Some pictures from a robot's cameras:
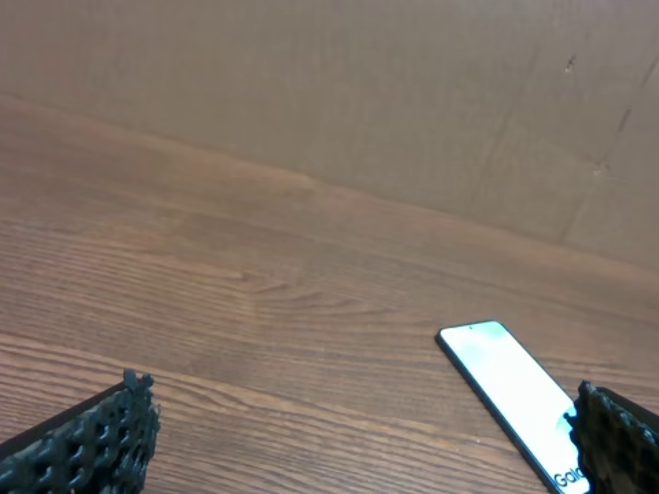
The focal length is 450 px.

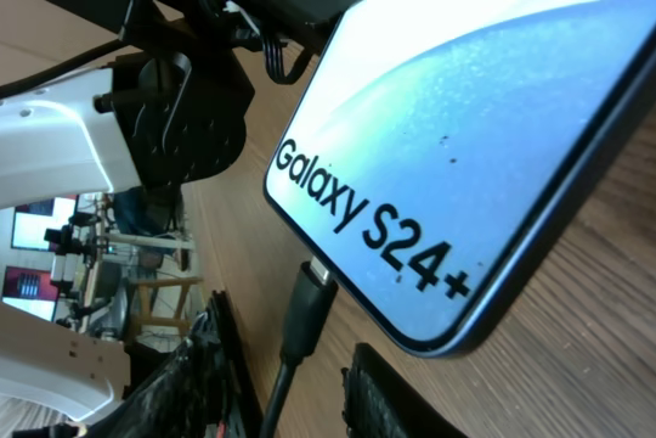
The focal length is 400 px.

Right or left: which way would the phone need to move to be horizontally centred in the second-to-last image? Left.
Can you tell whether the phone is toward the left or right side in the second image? Right.
